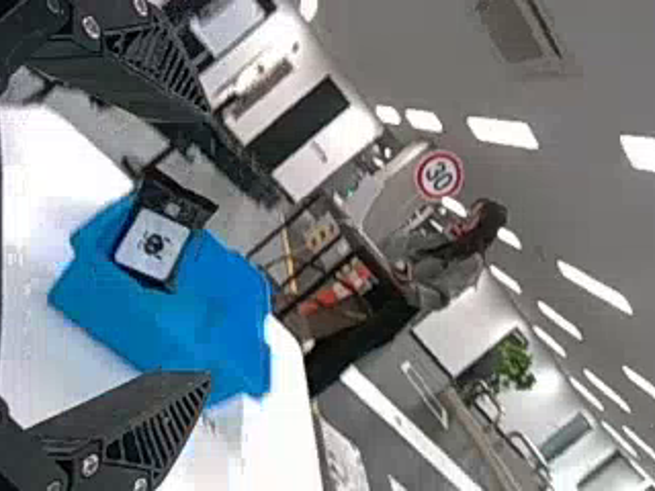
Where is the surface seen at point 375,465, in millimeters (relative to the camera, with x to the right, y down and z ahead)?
(342, 1542, 3083)

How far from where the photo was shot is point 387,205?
4.958 metres

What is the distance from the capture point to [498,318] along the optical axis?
292.96 inches

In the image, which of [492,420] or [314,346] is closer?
[314,346]

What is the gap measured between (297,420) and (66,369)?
0.357 m

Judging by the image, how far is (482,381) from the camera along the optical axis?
729.0 centimetres

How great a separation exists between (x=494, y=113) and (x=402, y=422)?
3.146 meters

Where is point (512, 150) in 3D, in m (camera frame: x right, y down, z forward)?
(1.847, -0.950, 4.249)

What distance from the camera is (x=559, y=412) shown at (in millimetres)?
7066

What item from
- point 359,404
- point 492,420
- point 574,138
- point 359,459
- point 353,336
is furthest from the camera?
point 492,420

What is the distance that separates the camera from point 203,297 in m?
0.700

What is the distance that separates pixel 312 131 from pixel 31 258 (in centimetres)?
711.2

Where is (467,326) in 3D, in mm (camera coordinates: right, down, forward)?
(2428, 1397, 7467)

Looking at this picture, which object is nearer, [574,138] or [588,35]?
[588,35]

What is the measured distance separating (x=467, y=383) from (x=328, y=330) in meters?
5.896

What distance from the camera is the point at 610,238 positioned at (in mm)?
3740

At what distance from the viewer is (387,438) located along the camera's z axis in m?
3.688

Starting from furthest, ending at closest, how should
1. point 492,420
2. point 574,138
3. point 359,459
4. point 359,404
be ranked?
1. point 492,420
2. point 359,404
3. point 574,138
4. point 359,459

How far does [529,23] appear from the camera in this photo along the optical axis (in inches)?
110.41

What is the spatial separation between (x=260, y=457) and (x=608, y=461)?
8.352 m

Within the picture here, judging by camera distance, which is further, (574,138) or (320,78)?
(320,78)

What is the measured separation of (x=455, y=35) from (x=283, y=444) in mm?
3980

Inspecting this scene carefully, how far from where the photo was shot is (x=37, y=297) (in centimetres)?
42.2
